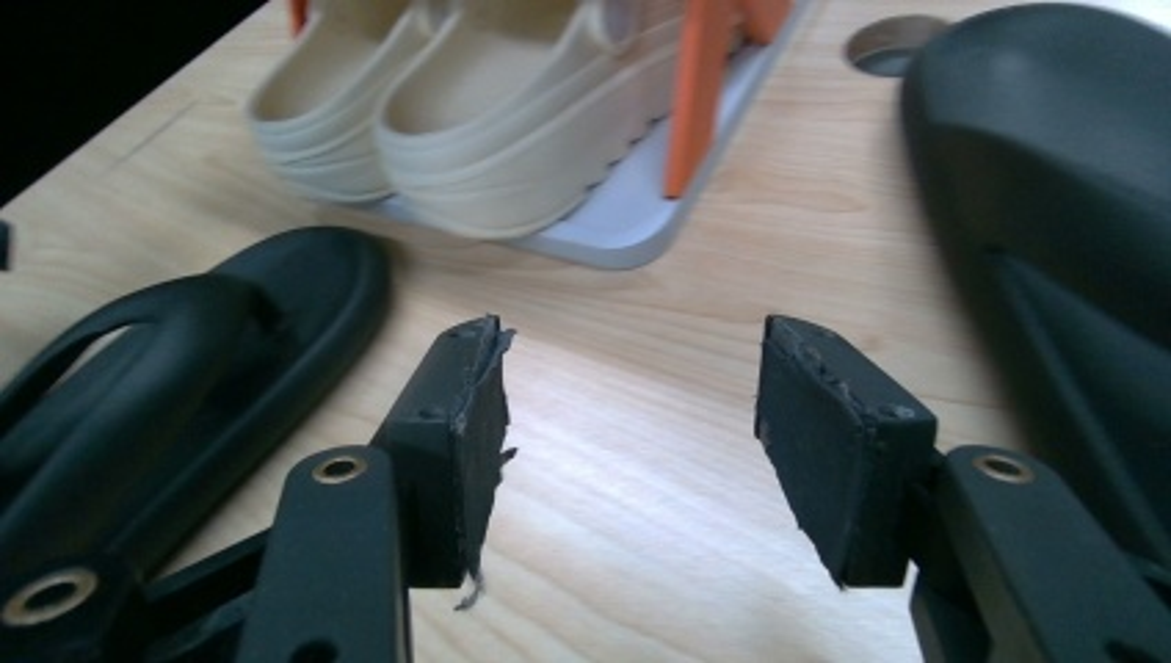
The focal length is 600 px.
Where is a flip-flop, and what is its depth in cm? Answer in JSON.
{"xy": [136, 432], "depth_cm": 19.2}
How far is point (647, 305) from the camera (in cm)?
22.7
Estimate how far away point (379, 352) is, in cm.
25.1
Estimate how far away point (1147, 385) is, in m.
0.135
